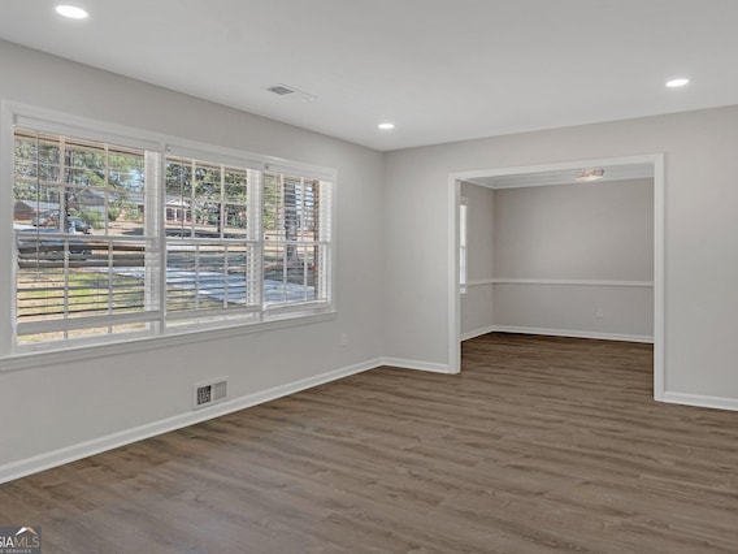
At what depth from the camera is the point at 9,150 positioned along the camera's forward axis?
10.7 ft

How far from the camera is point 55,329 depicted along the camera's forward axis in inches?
137

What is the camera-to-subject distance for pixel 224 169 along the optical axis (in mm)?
4598

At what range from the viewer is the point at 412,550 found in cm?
245

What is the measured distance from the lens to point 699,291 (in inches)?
187

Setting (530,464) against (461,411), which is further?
(461,411)

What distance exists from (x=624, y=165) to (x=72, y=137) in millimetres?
4509

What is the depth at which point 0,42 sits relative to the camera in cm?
322

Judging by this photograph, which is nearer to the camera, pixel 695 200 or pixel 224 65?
pixel 224 65

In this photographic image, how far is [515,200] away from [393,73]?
20.1 ft

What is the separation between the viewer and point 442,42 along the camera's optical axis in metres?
3.27

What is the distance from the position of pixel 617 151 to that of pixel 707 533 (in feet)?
11.5

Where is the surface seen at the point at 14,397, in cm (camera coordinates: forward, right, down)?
(330, -207, 70)

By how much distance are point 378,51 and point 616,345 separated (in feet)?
20.7

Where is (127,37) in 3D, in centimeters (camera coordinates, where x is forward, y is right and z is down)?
(319, -136, -136)

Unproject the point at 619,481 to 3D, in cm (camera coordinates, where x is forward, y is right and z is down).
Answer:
(318, 143, 117)

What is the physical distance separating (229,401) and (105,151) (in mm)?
2160

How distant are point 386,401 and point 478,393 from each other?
94 cm

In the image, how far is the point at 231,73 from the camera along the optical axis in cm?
380

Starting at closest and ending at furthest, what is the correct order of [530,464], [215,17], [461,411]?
1. [215,17]
2. [530,464]
3. [461,411]

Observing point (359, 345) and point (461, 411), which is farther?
point (359, 345)

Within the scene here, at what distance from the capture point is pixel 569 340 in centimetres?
867

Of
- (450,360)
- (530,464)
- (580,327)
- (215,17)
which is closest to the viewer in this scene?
(215,17)
